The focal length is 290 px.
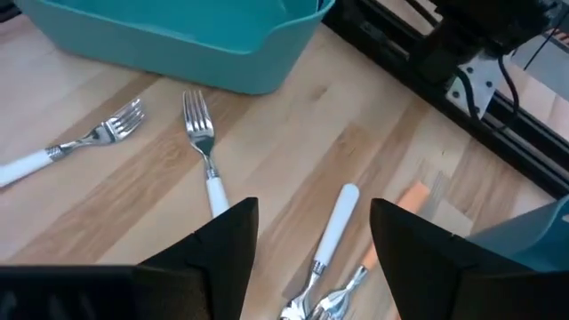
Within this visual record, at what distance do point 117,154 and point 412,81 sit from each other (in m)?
0.33

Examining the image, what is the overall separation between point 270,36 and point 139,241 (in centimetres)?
18.8

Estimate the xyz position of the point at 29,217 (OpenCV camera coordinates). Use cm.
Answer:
(-19.6, 4.2, 21.6)

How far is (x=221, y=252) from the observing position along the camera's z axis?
0.220 ft

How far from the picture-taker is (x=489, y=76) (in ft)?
1.19

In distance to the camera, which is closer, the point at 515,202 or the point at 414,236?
the point at 414,236

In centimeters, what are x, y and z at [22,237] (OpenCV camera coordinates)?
(-19.6, 5.6, 21.0)

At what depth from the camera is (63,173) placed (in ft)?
0.76

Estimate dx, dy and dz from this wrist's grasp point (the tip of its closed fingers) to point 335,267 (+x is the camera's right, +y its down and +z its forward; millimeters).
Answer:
(32, 77, 149)

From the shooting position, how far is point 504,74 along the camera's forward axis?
0.35 m

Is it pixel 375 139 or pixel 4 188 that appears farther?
pixel 375 139

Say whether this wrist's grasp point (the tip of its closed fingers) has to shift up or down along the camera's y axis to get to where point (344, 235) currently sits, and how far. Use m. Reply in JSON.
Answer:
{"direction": "down", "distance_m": 0.051}

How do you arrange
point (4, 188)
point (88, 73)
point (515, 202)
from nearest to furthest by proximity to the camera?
point (4, 188) < point (88, 73) < point (515, 202)

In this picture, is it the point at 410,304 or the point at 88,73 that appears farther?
the point at 88,73

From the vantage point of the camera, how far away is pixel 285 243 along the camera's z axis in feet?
0.84

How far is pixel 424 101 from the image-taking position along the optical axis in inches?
14.00

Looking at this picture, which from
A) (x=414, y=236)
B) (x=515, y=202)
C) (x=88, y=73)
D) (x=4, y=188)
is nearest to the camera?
(x=414, y=236)

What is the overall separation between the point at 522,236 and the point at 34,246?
1.199ft

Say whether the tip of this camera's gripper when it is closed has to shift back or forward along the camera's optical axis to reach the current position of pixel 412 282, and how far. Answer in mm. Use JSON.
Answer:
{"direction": "back", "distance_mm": 32}

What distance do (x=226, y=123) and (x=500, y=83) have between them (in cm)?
36.1

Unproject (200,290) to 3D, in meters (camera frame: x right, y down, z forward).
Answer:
(-0.017, 0.025, 0.056)

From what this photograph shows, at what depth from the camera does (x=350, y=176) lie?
0.29 meters

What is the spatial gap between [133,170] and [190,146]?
0.171 feet

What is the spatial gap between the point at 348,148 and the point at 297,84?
0.300 feet

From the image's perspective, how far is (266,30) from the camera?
13.06 inches

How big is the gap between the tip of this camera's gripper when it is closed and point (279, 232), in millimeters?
156

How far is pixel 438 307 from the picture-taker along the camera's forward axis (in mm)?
67
